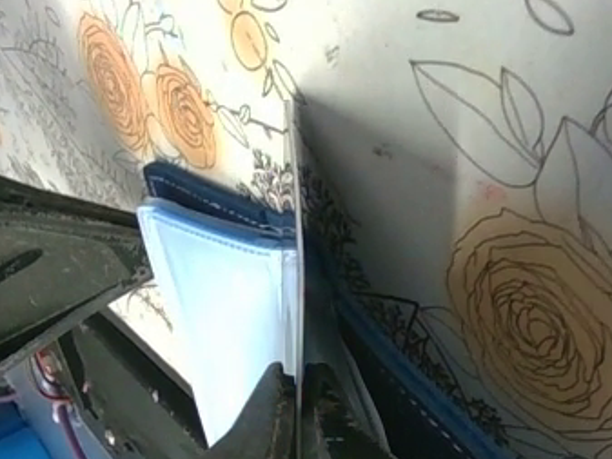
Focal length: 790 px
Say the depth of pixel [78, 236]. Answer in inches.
~8.7 inches
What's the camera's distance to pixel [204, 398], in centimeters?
~21.8 centimeters
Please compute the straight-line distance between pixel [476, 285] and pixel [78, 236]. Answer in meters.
~0.130 meters
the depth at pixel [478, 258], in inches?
~4.9 inches
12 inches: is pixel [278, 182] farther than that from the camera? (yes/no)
no
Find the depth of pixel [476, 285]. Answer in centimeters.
~12.7 centimeters
